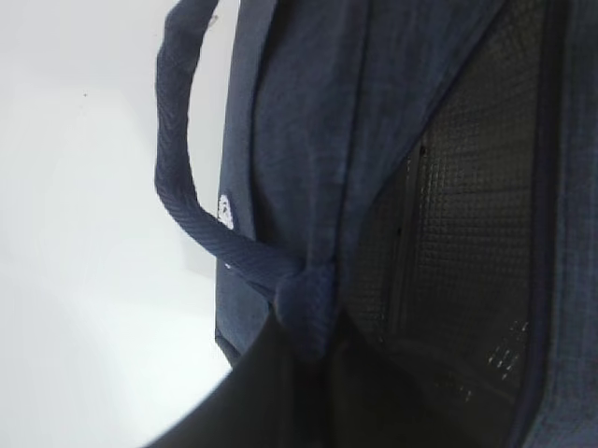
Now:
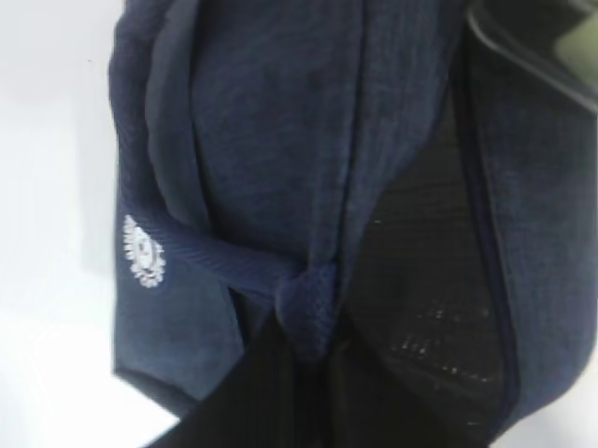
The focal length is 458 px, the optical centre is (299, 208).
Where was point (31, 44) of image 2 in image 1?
[149, 16]
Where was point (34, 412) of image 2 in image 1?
[138, 370]
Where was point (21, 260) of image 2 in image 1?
[132, 226]
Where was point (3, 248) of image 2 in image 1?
[117, 213]
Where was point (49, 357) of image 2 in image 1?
[155, 319]
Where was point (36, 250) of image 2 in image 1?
[147, 217]
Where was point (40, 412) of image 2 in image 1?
[144, 371]
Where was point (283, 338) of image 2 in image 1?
on the gripper
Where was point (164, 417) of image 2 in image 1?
hidden
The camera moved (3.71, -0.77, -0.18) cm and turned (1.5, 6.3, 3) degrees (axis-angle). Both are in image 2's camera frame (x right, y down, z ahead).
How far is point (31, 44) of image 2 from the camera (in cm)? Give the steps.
In image 1: (149, 16)
Lens distortion: small
Without the rotation = (149, 16) rotated by (-1.5, -6.3, -3) degrees = (83, 31)
Parallax in x = 83 - 31 = 52 px
Pixels from centre = 83 - 299 = -216 px
Depth = (focal length * move right - pixels from centre * move ahead) / parallax = (458 * 3.71 - (-216) * (-0.18)) / 52 = (1699.18 - 38.88) / 52 = 1660.3 / 52 = 31.9 cm
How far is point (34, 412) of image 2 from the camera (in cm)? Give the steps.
In image 1: (138, 370)
Lens distortion: small
Without the rotation = (138, 370) rotated by (-1.5, -6.3, -3) degrees = (87, 402)
Parallax in x = 87 - 34 = 53 px
Pixels from centre = 87 - 299 = -212 px
Depth = (focal length * move right - pixels from centre * move ahead) / parallax = (458 * 3.71 - (-212) * (-0.18)) / 53 = (1699.18 - 38.16) / 53 = 1661.02 / 53 = 31.3 cm
